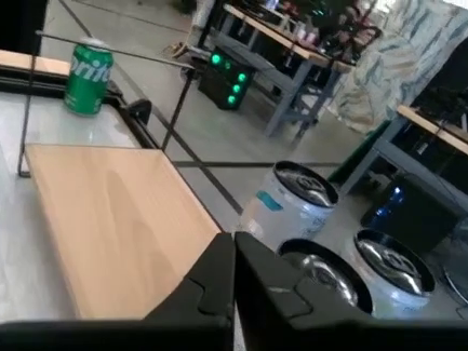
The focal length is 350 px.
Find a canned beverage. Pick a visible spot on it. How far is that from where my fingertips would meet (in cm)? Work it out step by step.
Where the fingertips would meet: at (229, 251), depth ≈ 10.9 cm
Canned beverage: at (92, 58), depth ≈ 56.8 cm
Forward = object depth − fingertip depth = 56.8 − 10.9 = 45.9 cm
Right of the fingertips ≈ -17.9 cm
Down from the fingertips ≈ -23.6 cm
Distance = √(forward² + right² + down²) = √(45.9² + (-17.9)² + (-23.6)²) = 54.6 cm
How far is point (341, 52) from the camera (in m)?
3.19
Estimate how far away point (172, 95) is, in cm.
327.0
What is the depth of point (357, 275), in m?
0.19
